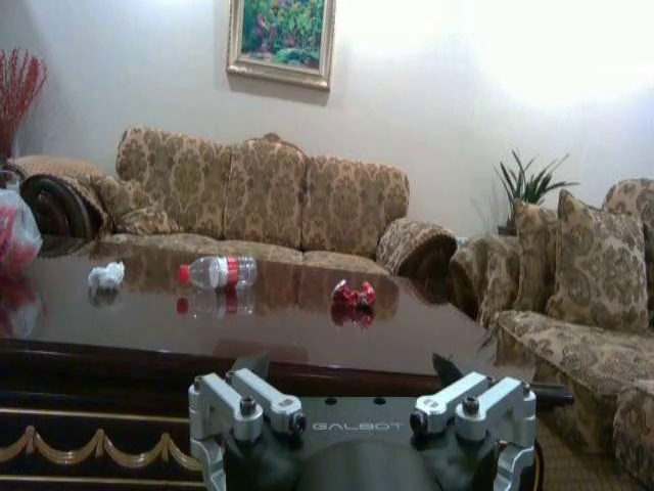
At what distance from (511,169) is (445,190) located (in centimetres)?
61.5

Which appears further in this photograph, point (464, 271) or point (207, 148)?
point (207, 148)

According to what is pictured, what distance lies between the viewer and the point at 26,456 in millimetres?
602

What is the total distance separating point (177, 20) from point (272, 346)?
8.696 feet

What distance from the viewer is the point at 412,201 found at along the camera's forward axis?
2.826 metres

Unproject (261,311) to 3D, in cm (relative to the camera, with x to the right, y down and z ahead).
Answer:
(-16.9, 11.0, 80.7)

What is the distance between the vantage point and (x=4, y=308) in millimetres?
629

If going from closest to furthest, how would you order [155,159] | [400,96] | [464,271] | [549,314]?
[549,314], [464,271], [155,159], [400,96]

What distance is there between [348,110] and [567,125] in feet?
6.347

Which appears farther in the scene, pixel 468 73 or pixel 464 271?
pixel 468 73

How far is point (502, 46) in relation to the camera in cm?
278.5

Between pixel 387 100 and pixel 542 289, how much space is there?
171.7 centimetres

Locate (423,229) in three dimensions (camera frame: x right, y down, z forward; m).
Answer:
(0.530, -0.090, 1.895)

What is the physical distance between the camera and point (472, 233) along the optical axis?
2812mm

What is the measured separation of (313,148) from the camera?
273.4 centimetres

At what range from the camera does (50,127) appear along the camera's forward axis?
2.544m

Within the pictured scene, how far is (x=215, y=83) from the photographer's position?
8.614 ft

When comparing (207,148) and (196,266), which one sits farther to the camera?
(207,148)

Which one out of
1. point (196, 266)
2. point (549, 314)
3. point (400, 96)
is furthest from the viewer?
point (400, 96)

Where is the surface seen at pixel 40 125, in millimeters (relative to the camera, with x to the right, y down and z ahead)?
(-2233, -722, 2536)

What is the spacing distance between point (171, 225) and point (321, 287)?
1.504m

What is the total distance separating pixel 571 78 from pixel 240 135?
9.350ft

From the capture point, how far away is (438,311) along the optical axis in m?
0.998
